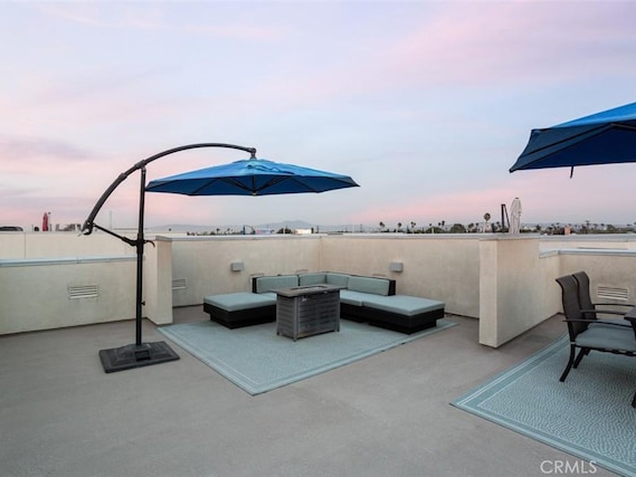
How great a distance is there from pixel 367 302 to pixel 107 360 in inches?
147

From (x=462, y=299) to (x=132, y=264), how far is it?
6.00 metres

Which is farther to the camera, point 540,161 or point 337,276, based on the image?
point 337,276

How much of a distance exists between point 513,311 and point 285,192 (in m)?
4.34

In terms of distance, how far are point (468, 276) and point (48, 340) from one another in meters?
6.79

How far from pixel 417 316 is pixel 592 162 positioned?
297cm

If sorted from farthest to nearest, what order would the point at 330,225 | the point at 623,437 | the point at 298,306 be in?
the point at 330,225
the point at 298,306
the point at 623,437

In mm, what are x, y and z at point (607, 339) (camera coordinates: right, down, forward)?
(2819, 981, 3509)

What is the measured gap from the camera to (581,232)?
13947mm

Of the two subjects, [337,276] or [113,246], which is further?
[113,246]

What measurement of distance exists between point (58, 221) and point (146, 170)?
40.2 feet

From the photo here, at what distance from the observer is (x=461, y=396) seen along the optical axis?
327cm

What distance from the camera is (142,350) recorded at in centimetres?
424

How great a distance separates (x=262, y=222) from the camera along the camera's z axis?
39.9 ft

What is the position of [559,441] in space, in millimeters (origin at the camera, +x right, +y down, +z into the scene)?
(1698, 1433, 2524)

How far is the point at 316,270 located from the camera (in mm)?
9066

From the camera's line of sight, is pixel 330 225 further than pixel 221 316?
Yes

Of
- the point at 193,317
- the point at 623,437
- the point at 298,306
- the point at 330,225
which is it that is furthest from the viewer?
the point at 330,225

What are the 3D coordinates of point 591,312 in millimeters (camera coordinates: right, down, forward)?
(2906, 784, 3818)

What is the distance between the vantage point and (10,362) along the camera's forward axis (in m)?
3.98

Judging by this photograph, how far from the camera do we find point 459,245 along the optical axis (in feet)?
21.4

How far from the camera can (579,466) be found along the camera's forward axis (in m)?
2.26

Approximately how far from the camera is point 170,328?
5.53m
